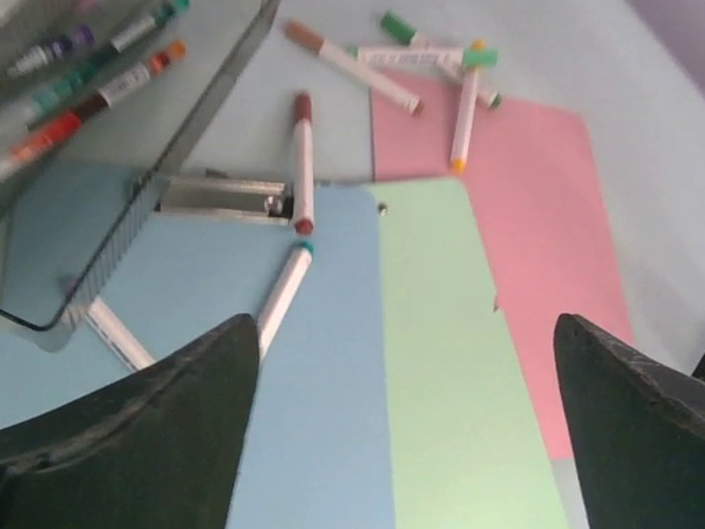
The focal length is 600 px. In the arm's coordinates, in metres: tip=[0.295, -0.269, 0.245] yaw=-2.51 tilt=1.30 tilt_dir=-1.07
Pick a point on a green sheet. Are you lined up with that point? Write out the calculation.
Green sheet: pixel (477, 501)
Going straight down, the gripper lands at: (246, 427)
Offset right in the picture: about 0.151 m
Offset up in the picture: about -0.041 m
Picture right, in the arm's axes = (cos(yaw), sin(yaw)) = (cos(-2.51), sin(-2.51)) = (-0.807, -0.590)
Picture up, in the arm's axes = (-sin(yaw), cos(yaw)) = (0.590, -0.807)
Move = offset right * picture right + offset up * picture up = 0.151 * (-0.807, -0.590) + (-0.041) * (0.590, -0.807) = (-0.146, -0.056) m
Target = tip + move = (0.295, -0.269) + (-0.146, -0.056) = (0.149, -0.325) m
Distance to move = sqrt((-0.146)^2 + (-0.056)^2) = 0.156 m
Lined up (within 0.02 m)? 0.156 >= 0.02, so no
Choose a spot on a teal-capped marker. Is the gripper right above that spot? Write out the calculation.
Teal-capped marker: pixel (403, 32)
Going straight down, the gripper lands at: (246, 427)
Offset right in the picture: about 0.097 m
Offset up in the picture: about 0.322 m
Picture right, in the arm's axes = (cos(yaw), sin(yaw)) = (cos(-2.51), sin(-2.51)) = (-0.807, -0.590)
Picture up, in the arm's axes = (-sin(yaw), cos(yaw)) = (0.590, -0.807)
Move = offset right * picture right + offset up * picture up = 0.097 * (-0.807, -0.590) + 0.322 * (0.590, -0.807) = (0.112, -0.317) m
Target = tip + move = (0.295, -0.269) + (0.112, -0.317) = (0.407, -0.586) m
Distance to move = sqrt(0.112^2 + (-0.317)^2) = 0.336 m
Lined up (within 0.02 m)? 0.336 >= 0.02, so no
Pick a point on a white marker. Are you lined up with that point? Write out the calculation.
White marker: pixel (305, 184)
Going straight down, the gripper lands at: (246, 427)
Offset right in the picture: about 0.021 m
Offset up in the picture: about 0.153 m
Picture right, in the arm's axes = (cos(yaw), sin(yaw)) = (cos(-2.51), sin(-2.51)) = (-0.807, -0.590)
Picture up, in the arm's axes = (-sin(yaw), cos(yaw)) = (0.590, -0.807)
Move = offset right * picture right + offset up * picture up = 0.021 * (-0.807, -0.590) + 0.153 * (0.590, -0.807) = (0.073, -0.136) m
Target = tip + move = (0.295, -0.269) + (0.073, -0.136) = (0.368, -0.405) m
Distance to move = sqrt(0.073^2 + (-0.136)^2) = 0.154 m
Lined up (within 0.02 m)? 0.154 >= 0.02, so no
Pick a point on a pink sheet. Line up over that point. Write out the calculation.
Pink sheet: pixel (529, 177)
Going straight down, the gripper lands at: (246, 427)
Offset right in the picture: about 0.216 m
Offset up in the picture: about 0.214 m
Picture right, in the arm's axes = (cos(yaw), sin(yaw)) = (cos(-2.51), sin(-2.51)) = (-0.807, -0.590)
Picture up, in the arm's axes = (-sin(yaw), cos(yaw)) = (0.590, -0.807)
Move = offset right * picture right + offset up * picture up = 0.216 * (-0.807, -0.590) + 0.214 * (0.590, -0.807) = (-0.048, -0.300) m
Target = tip + move = (0.295, -0.269) + (-0.048, -0.300) = (0.247, -0.569) m
Distance to move = sqrt((-0.048)^2 + (-0.300)^2) = 0.304 m
Lined up already (within 0.02 m)? 0.304 >= 0.02, so no
